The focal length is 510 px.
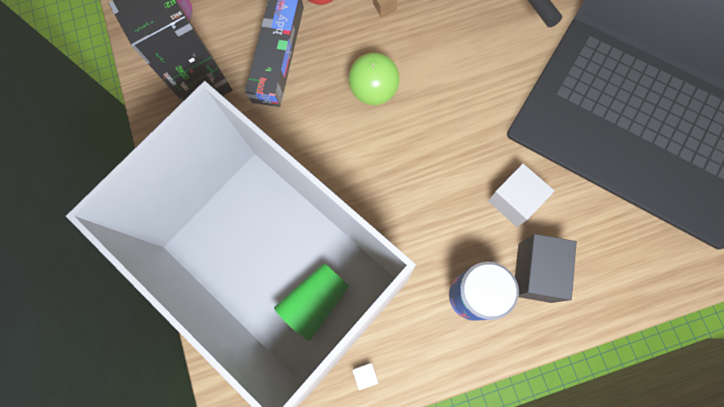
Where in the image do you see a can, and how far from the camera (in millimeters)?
(484, 292), 579 millimeters

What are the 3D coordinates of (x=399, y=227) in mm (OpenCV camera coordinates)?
(54, 34, 725)

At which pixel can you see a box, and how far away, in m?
[545, 268], 0.624 m

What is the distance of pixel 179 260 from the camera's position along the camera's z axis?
0.72 m

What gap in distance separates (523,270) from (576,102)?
27.0cm

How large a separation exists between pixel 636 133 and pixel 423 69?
12.68 inches

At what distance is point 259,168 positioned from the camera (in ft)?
2.47

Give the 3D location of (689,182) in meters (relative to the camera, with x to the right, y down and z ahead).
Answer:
(0.459, -0.030, 0.710)

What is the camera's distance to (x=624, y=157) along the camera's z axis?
0.72m

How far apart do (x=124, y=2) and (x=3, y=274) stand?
1.447 ft

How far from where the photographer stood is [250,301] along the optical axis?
707mm

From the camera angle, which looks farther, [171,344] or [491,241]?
[171,344]

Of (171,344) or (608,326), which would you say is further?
(171,344)

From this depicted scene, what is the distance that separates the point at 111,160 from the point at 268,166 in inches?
26.81

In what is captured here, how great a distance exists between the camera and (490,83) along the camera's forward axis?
0.77 metres

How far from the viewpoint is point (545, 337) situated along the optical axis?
0.68m

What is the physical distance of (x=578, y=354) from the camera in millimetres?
1472

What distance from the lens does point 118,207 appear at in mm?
574

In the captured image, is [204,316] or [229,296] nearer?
[204,316]
